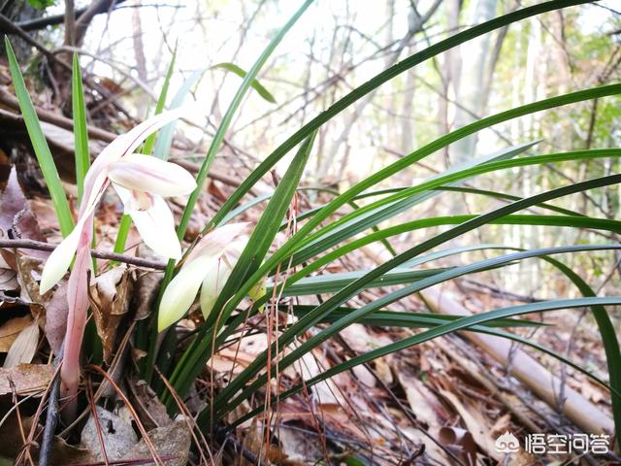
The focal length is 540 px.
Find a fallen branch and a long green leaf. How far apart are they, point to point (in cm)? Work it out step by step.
Fallen branch: at (528, 370), depth ≈ 41.7 cm
Long green leaf: at (263, 230), depth ≈ 20.4 cm
Offset across the image ≈ 21.5 cm
Depth offset = 41.7 − 20.4 = 21.3 cm
Distance = √(offset across the image² + depth offset²) = √(21.5² + 21.3²) = 30.3 cm
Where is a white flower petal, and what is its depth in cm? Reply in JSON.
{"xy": [122, 149], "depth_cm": 17.4}
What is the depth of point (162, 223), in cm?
17.4
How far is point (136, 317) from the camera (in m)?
0.214
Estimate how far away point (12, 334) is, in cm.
22.4
